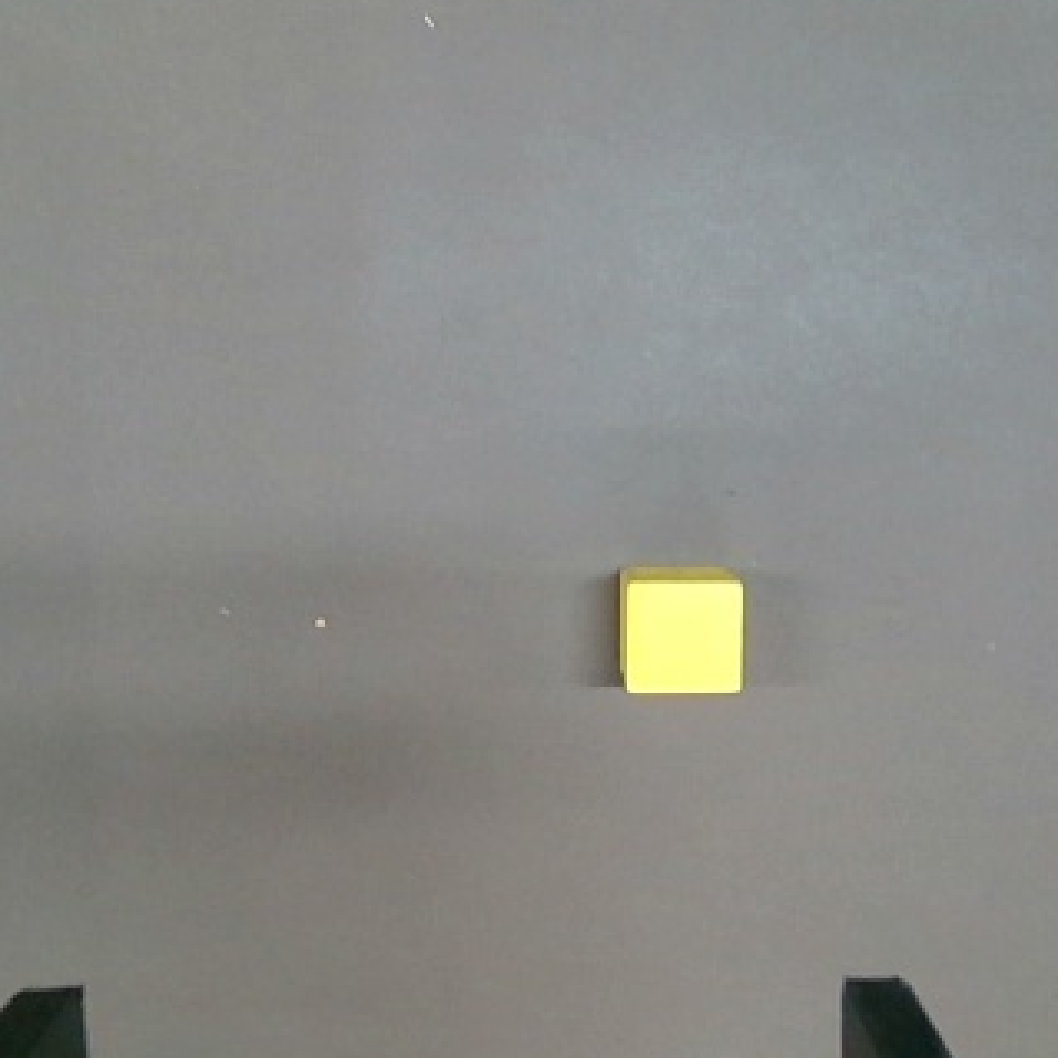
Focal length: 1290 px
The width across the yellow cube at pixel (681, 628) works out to 5.3 centimetres.
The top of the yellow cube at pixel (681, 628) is 5.1 centimetres above the tabletop.
